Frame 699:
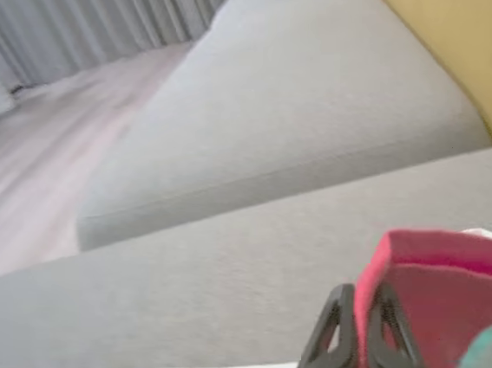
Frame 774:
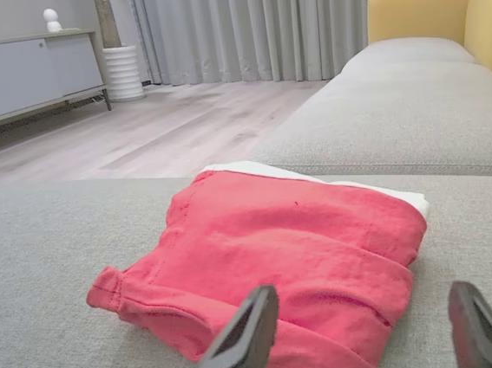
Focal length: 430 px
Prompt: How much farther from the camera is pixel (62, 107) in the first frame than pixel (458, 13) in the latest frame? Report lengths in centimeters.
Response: 48 cm

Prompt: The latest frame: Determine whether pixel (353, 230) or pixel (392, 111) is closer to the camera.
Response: Pixel (353, 230)

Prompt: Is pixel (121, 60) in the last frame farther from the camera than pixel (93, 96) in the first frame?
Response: Yep

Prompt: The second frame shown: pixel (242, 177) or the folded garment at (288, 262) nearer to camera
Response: The folded garment at (288, 262)

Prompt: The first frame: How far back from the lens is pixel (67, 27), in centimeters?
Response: 374 cm

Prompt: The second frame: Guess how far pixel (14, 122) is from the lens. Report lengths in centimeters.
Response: 318 cm

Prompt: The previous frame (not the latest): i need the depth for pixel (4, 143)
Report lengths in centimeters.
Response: 263 cm

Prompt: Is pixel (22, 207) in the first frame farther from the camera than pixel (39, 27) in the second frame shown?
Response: Nope

